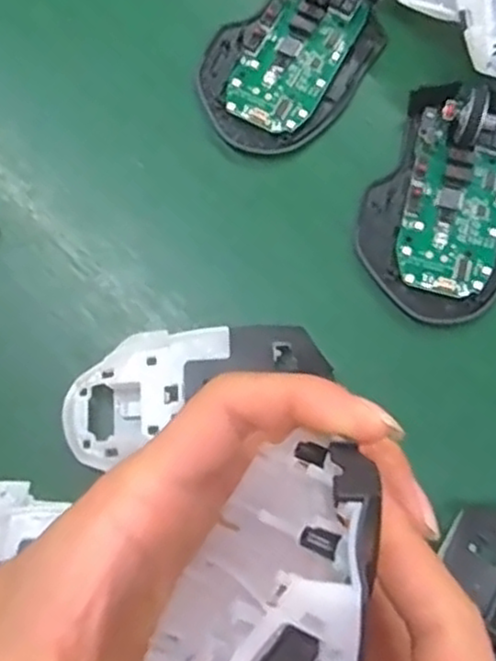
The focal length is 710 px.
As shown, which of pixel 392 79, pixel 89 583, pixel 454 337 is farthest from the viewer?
pixel 392 79

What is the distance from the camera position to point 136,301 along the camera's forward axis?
33.5 cm

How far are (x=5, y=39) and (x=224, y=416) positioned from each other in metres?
0.279

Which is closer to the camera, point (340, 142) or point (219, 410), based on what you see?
point (219, 410)

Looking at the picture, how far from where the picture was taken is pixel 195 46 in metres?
0.363

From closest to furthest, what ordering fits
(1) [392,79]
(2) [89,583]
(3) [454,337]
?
(2) [89,583] → (3) [454,337] → (1) [392,79]

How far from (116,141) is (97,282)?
0.075 meters

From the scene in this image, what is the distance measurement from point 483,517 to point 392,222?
5.39 inches

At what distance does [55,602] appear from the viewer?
185mm

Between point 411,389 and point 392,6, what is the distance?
7.80 inches

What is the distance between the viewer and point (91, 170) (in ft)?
1.155

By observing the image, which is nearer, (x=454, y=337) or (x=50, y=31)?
(x=454, y=337)

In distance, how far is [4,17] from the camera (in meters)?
0.374

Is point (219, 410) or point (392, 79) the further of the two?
point (392, 79)

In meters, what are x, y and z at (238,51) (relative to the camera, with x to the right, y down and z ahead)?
(-0.005, -0.142, 0.356)

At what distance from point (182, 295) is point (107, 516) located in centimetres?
15.8

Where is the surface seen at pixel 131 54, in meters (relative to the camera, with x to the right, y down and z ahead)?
(-0.060, -0.143, 0.365)

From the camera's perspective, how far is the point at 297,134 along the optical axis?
34.6 centimetres

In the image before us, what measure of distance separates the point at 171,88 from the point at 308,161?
80 mm

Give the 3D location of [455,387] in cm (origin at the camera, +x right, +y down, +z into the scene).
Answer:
(9.3, 2.5, 31.7)

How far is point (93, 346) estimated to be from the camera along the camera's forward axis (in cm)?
33.2

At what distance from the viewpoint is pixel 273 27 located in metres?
0.353

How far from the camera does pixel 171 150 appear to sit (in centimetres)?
34.9
